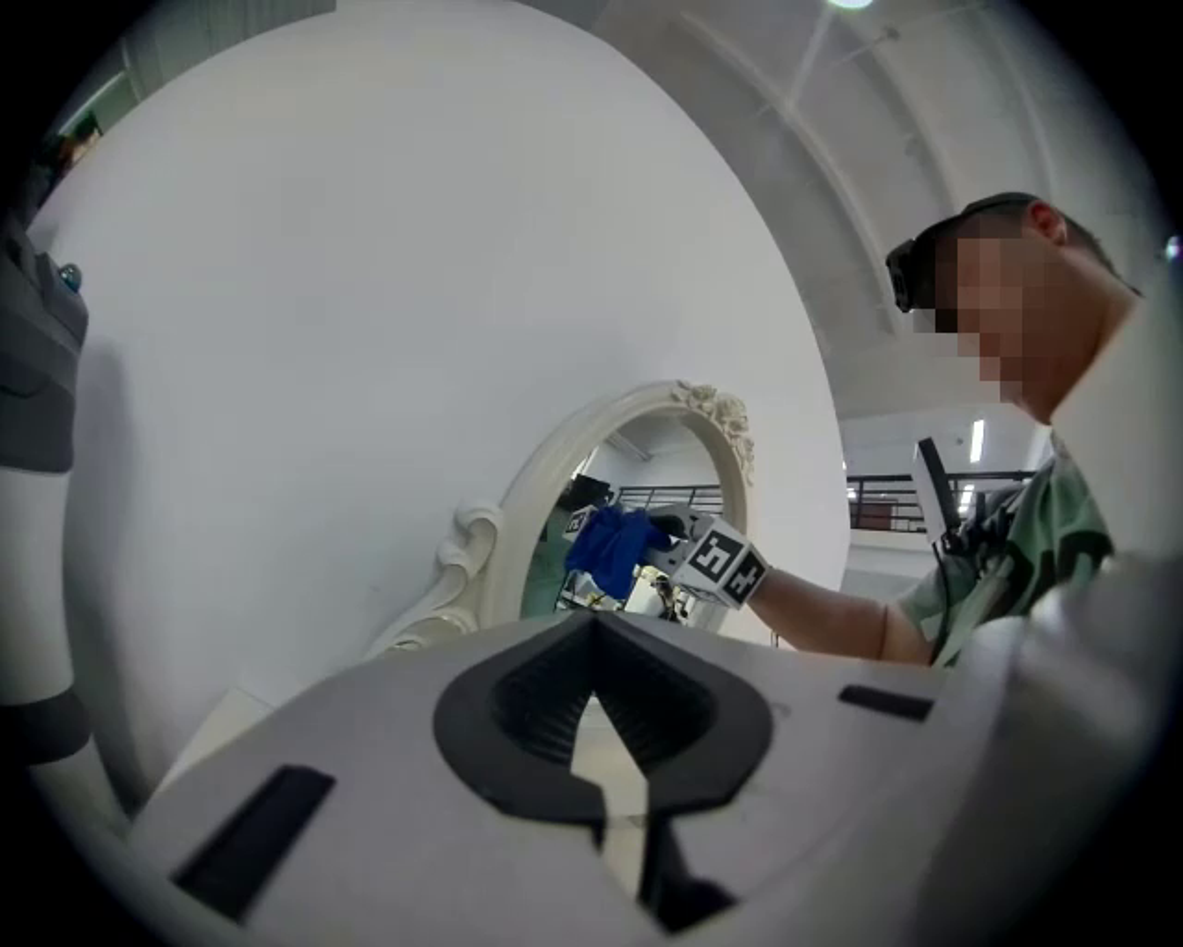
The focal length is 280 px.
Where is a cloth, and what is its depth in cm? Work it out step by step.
Location: (610, 546)
Opposite edges: (596, 585), (642, 509)
Size in pixels = √((642 - 596)² + (585 - 509)²) = 89 px
Physical size ≈ 13.0 cm
Distance = focal length · physical size / size in pixels = 280 · 13.0 / 89 = 40.9 cm
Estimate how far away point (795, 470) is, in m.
0.812
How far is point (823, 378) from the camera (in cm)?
114.1
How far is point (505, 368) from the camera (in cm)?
35.3
